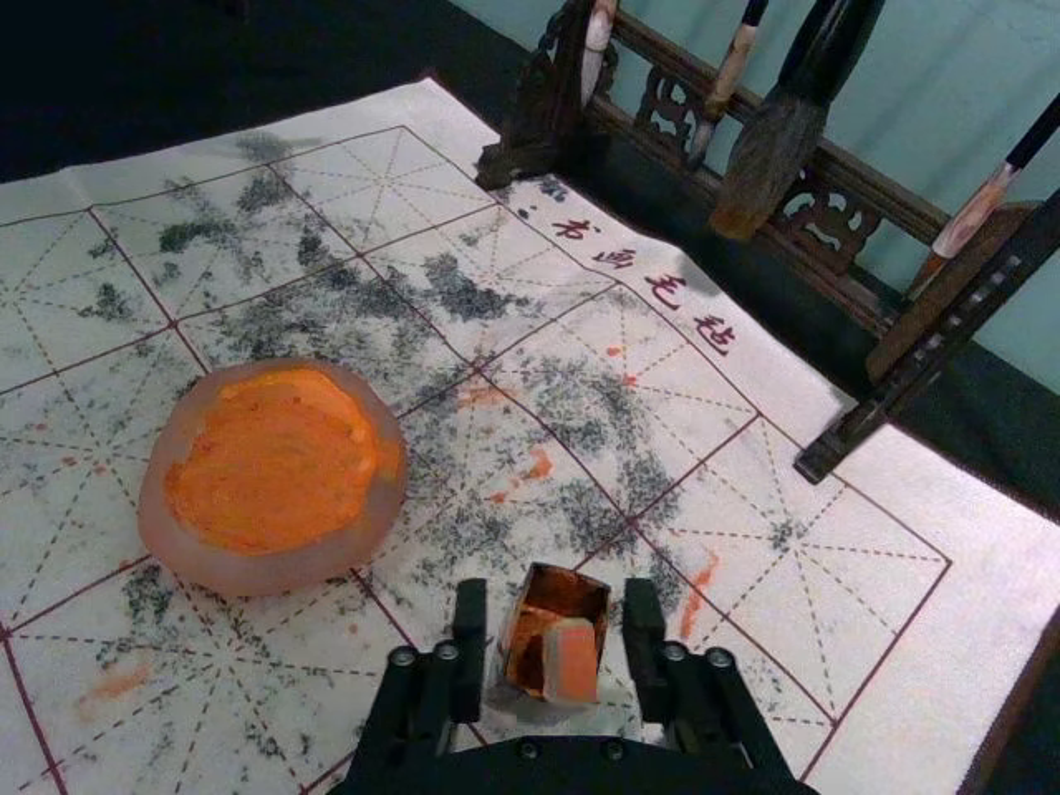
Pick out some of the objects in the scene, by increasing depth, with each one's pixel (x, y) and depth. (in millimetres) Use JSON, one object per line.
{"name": "calligraphy brush", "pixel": [974, 212], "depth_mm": 233}
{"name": "orange paint dish", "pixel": [270, 476], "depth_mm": 239}
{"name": "calligraphy brush", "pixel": [769, 153], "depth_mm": 270}
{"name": "calligraphy brush", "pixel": [731, 70], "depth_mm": 288}
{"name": "dark wooden brush rack", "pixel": [820, 229], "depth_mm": 297}
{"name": "white calligraphy practice cloth", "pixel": [565, 385], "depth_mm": 303}
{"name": "calligraphy brush", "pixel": [600, 24], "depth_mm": 332}

